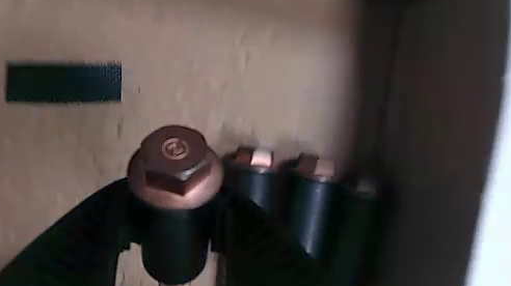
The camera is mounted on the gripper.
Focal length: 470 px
Which way across the photo must the black strip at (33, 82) be dragged so that it reaches the cardboard box at (290, 15)? Answer right or left.
right
Is the black strip narrow enough for the fingers, given they open to 3.3 cm?
yes
Up or down: where is the cardboard box at (290, 15) in the image relative to the black strip?
up
